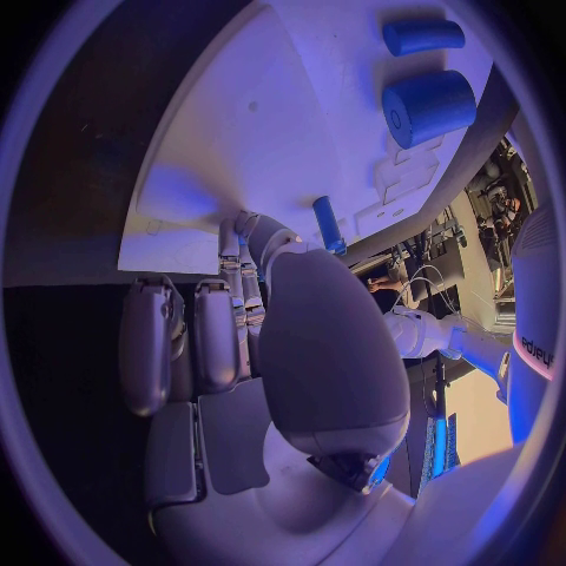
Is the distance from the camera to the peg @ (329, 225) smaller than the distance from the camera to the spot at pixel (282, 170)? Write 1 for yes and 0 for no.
0
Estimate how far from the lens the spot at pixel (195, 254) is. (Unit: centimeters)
17.7
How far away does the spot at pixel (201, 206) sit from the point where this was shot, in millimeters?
107
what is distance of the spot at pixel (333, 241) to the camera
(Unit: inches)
4.9
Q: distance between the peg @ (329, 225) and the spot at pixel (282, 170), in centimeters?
5.3
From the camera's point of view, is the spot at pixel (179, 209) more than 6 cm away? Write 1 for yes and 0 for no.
1
